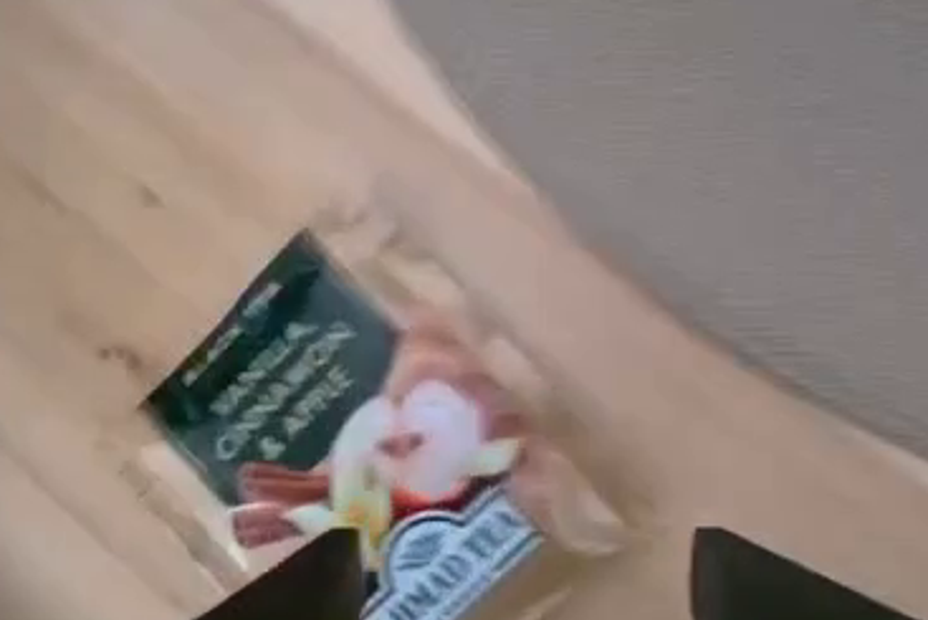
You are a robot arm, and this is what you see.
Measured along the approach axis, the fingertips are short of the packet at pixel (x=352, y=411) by 3.8 cm.
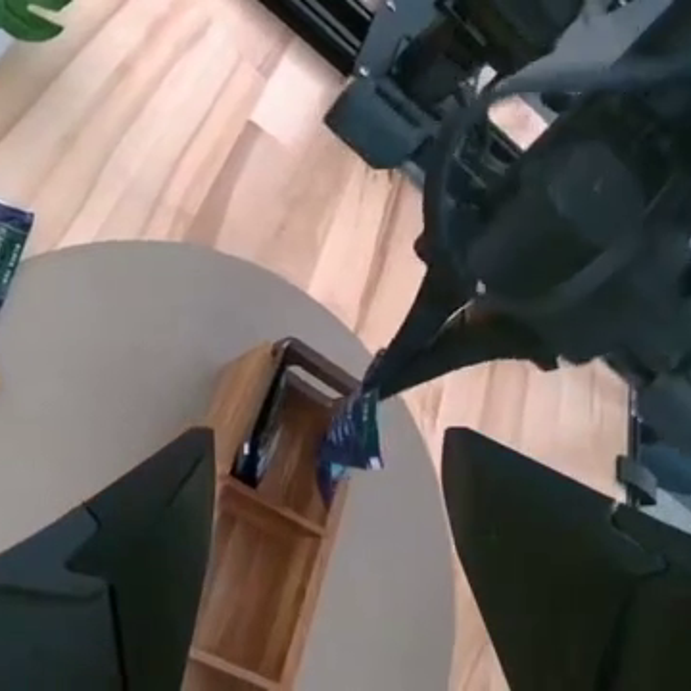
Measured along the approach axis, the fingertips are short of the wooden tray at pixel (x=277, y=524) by 19.3 cm.
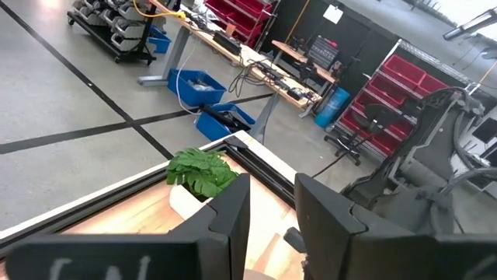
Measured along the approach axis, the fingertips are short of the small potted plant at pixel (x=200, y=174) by 27.7 cm.
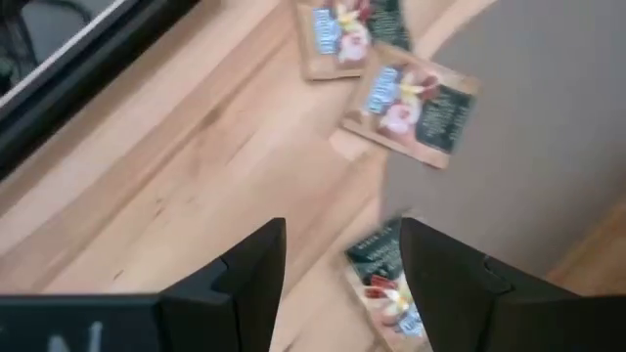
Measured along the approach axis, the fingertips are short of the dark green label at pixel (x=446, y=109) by 11.8 cm.
